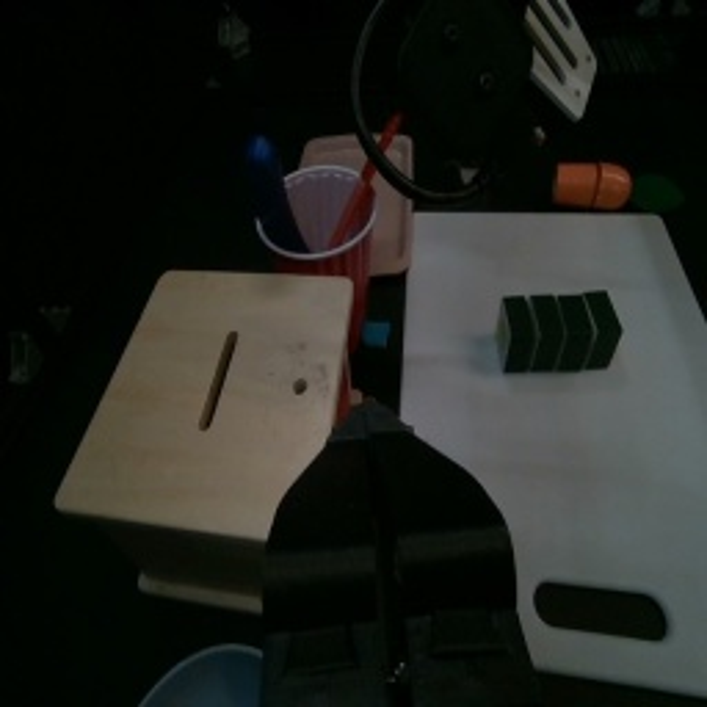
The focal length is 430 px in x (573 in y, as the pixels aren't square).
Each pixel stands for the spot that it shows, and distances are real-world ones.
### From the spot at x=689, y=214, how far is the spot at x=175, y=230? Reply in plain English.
The spot at x=689, y=214 and the spot at x=175, y=230 are 63.2 cm apart.

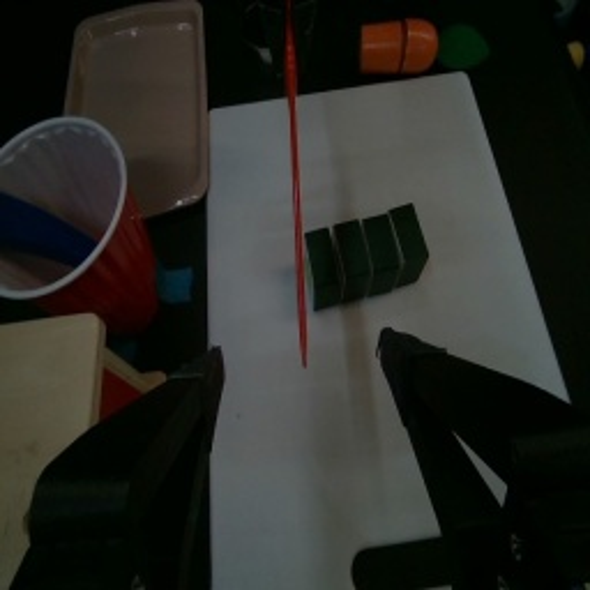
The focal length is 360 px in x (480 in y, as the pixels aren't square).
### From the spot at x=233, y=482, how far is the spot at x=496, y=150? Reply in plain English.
The spot at x=233, y=482 and the spot at x=496, y=150 are 35.8 cm apart.

